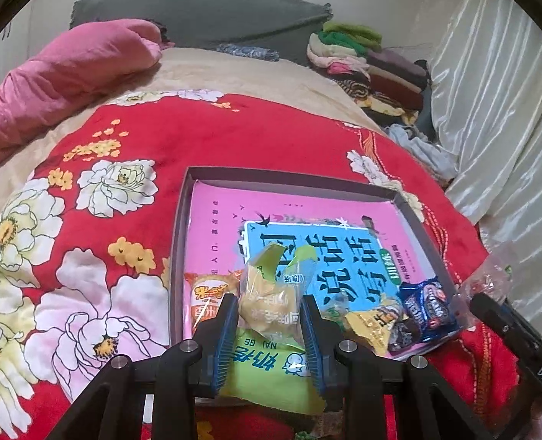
Prompt: Where in the image can you see an orange packet?
Response: column 205, row 297

